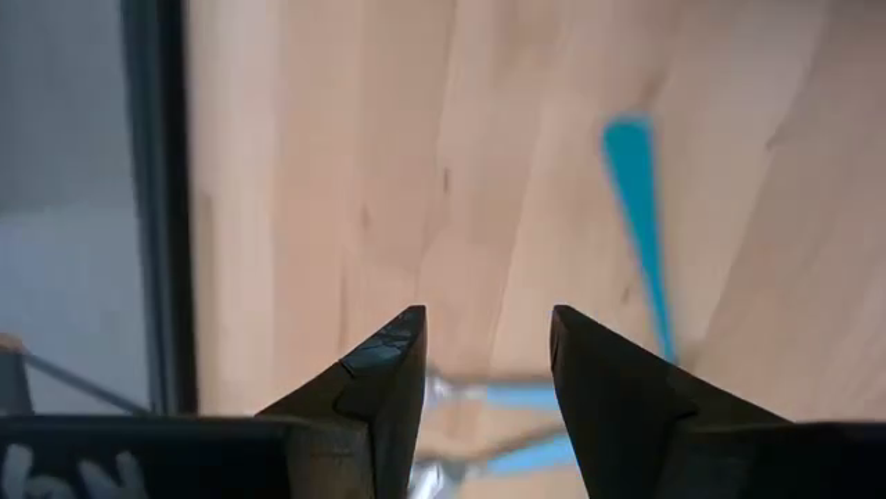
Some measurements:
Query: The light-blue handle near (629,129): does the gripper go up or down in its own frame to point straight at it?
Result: up
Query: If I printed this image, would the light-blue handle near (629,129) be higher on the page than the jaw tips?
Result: yes
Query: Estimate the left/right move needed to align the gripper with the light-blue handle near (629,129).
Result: 0.069 m right
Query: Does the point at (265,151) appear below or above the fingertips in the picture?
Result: above
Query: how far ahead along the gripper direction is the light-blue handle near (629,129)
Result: 0.104 m
